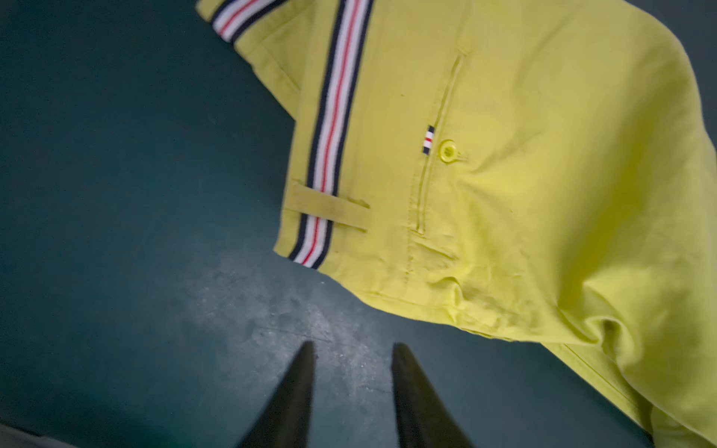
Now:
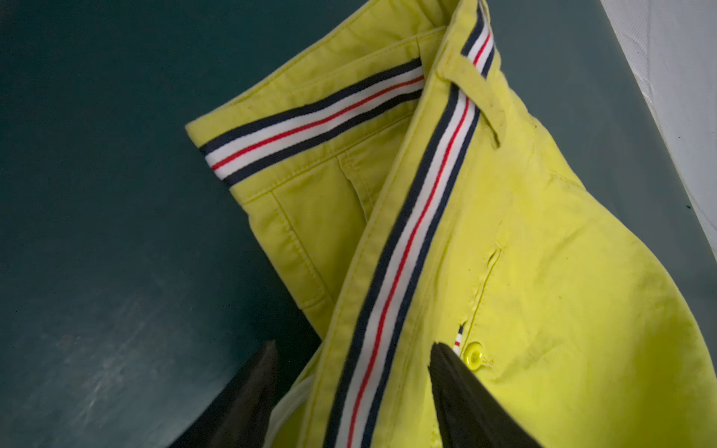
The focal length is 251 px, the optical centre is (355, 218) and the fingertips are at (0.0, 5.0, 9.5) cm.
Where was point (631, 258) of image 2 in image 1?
[633, 38]
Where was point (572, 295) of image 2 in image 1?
[554, 90]
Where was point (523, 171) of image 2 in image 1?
out of view
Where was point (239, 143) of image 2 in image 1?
[231, 10]
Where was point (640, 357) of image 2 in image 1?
[626, 129]
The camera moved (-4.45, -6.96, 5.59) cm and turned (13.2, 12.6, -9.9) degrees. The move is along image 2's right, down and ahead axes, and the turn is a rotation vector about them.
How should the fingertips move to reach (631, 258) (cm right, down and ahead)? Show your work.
Same point in image 1: (633, 38)
Lens distortion: small
With the camera's turn undone = (633, 38) rotated by (-13.2, -12.6, 9.9) degrees = (530, 168)
Parallax in x = 530 − 631 = -101 px
Pixels from centre = 530 − 355 = 175 px
Depth = (focal length × move right − pixels from centre × move ahead) ÷ parallax = (251 × (-4.45) − 175 × 5.59) ÷ (-101) = (-1116.95 − 978.25) ÷ (-101) = -2095.2 ÷ (-101) = 20.7 cm
Right of the camera ≈ 22.9 cm
Down from the camera ≈ 3.1 cm
Offset = (right, down, depth) − fingertips = (22.9, 3.1, 20.7) − (0.0, 5.0, 9.5) = (22.9, -1.9, 11.2) cm
Between the fingers? no
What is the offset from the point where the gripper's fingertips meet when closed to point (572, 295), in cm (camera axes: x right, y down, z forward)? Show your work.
Same point in image 1: (554, 90)
Lens distortion: small, but non-square pixels can throw off triangulation
Estimated depth ≈ 18.6 cm
Right of the camera ≈ 16.1 cm
Down from the camera ≈ 5.4 cm
Offset = (right, down, depth) − fingertips = (16.1, 5.4, 18.6) − (0.0, 5.0, 9.5) = (16.1, 0.4, 9.1) cm
Between the fingers? no
